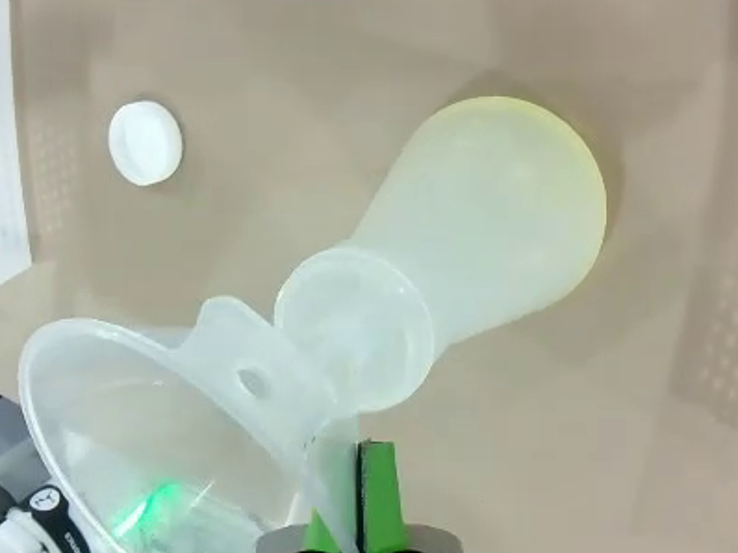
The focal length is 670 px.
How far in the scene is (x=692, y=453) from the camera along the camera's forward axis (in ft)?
1.05

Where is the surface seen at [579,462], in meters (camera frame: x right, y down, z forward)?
(0.118, 0.103, 0.352)

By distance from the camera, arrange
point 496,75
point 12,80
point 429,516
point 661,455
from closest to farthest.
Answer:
1. point 496,75
2. point 661,455
3. point 429,516
4. point 12,80

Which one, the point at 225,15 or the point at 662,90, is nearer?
the point at 662,90

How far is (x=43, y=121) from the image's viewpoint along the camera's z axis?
0.45 m

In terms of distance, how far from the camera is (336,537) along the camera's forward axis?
110 mm

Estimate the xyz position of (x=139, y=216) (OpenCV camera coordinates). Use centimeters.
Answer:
(-15.4, -4.2, 43.5)

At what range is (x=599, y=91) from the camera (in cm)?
28.6

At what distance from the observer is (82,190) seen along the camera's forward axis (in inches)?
17.86

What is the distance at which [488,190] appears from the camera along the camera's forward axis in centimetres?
24.1

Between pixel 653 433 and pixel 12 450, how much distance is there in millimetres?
2610

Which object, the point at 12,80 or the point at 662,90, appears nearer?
the point at 662,90

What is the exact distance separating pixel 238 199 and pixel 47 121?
0.18 meters

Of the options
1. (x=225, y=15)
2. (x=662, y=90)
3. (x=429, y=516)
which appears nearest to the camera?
(x=662, y=90)

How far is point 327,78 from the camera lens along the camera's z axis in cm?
34.2

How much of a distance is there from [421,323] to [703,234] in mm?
182

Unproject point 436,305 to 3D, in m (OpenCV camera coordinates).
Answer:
(0.018, 0.008, 0.181)

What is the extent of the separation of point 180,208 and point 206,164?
0.04 metres

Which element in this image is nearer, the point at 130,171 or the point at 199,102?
the point at 199,102

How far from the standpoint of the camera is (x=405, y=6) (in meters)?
0.31

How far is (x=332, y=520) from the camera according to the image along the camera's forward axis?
0.11m

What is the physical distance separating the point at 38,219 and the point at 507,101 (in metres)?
0.38

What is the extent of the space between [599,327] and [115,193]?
32.4cm
